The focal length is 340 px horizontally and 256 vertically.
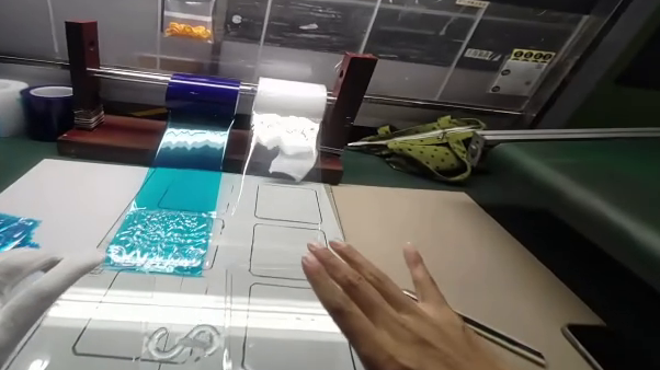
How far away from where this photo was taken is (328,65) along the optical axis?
78.3cm

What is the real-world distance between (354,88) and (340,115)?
75 mm

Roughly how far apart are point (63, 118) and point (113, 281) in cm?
45.6

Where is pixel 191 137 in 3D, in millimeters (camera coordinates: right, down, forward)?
(-260, -116, 606)

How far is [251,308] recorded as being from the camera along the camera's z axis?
451 mm

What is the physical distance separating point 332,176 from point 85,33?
59.1 cm

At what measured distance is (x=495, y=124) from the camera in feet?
3.283

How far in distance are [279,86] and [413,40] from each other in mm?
343

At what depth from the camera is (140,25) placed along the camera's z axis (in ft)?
3.317

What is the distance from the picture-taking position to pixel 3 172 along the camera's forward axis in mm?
521

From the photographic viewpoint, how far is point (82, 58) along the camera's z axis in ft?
1.605

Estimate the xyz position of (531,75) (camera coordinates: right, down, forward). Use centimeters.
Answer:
(46.9, -34.6, 83.2)

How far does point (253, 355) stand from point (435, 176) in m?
0.599

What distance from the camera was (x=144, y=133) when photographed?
2.059 feet

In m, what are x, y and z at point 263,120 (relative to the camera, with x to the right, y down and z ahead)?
(-0.121, -0.159, 0.610)

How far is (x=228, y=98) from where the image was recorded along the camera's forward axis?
59.1 cm

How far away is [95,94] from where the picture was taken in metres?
0.565

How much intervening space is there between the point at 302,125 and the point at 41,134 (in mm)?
549
